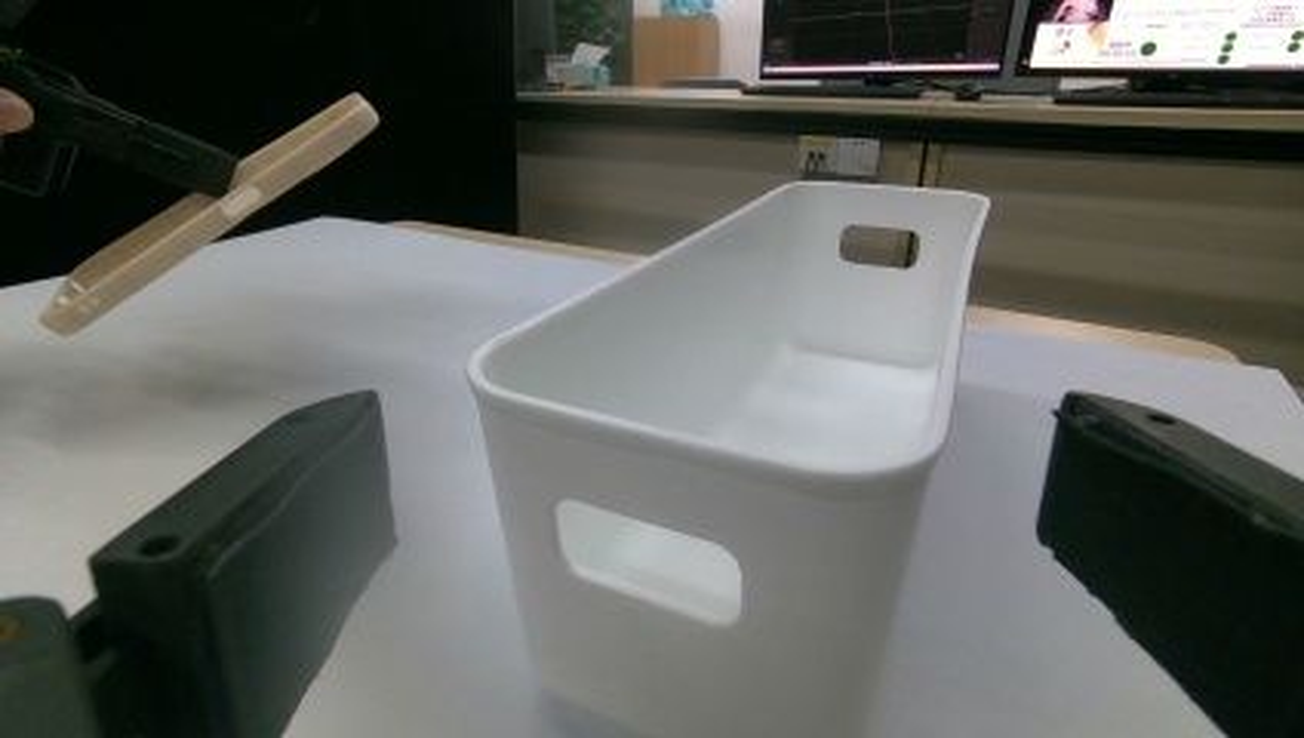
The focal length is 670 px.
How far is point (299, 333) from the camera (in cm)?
41.9
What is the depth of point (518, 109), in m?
1.409
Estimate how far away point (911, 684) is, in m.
0.189
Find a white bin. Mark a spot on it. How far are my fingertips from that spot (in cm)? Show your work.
Where the fingertips would meet: pixel (703, 406), depth ≈ 11.2 cm
White bin: pixel (724, 447), depth ≈ 11.4 cm
Forward = object depth - fingertip depth = 11.4 - 11.2 = 0.2 cm
Right of the fingertips ≈ 0.4 cm
Down from the fingertips ≈ 0.7 cm
Distance = sqrt(forward^2 + right^2 + down^2) = sqrt(0.2^2 + 0.4^2 + 0.7^2) = 0.8 cm
